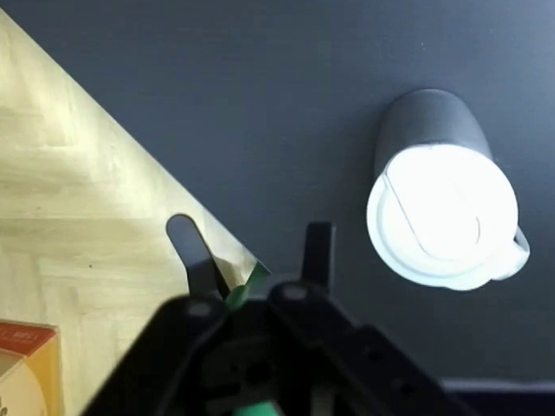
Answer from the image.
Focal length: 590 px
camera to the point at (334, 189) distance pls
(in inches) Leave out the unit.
23.4
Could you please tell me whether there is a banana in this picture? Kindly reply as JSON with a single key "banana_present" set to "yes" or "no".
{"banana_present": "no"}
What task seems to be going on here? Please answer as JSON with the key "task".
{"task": "The gripper seems to be approaching a mug on a dark surface, possibly to pick it up, though it isn't holding it yet."}
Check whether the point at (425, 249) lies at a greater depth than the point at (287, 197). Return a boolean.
false
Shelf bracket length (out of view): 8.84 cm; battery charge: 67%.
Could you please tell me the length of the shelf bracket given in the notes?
The shelf bracket's length is given as 8.84 cm.
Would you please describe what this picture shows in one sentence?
A dark gripper reaches in from the bottom of the view over a dark surface with a mug with a bright white inside on the right, while a light wooden surface and part of an orange and red box can be seen on the left.
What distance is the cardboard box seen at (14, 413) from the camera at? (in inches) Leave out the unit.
60.1
